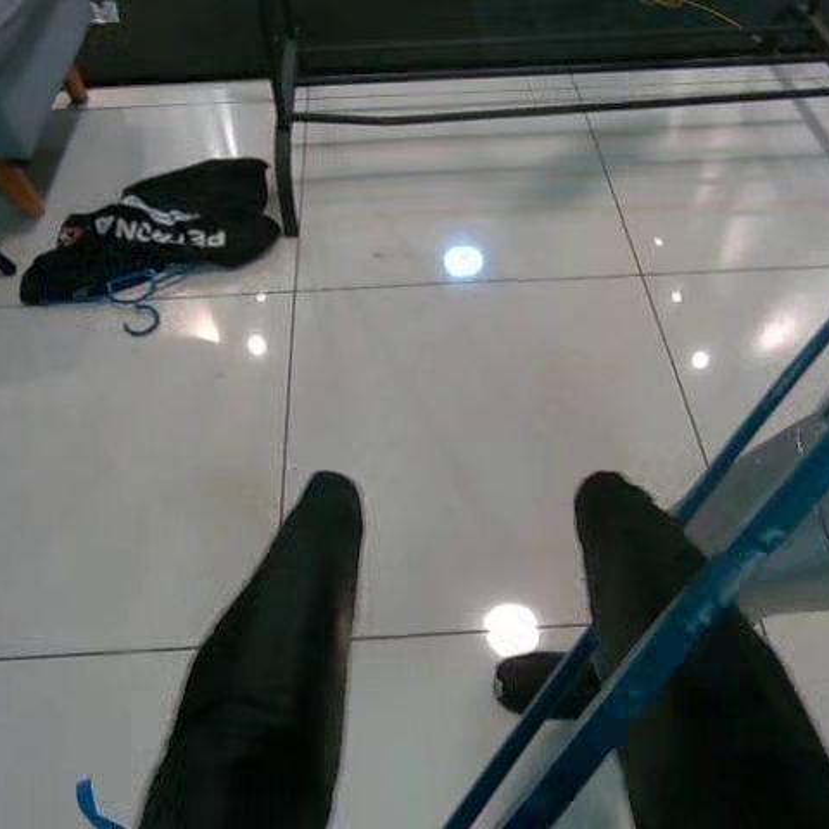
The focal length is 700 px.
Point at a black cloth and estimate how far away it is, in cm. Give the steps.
Pixel: (194, 215)
Edges: (41, 254), (265, 204)
Span in the image = √((265 − 41)² + (254 − 204)²) = 230 px
True span ≈ 35.5 cm
Distance from the camera = focal length × true span / span in the image = 700 × 35.5 / 230 = 108.0 cm
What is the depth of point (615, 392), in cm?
99.2
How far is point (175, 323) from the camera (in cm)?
103.3
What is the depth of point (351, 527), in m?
0.091
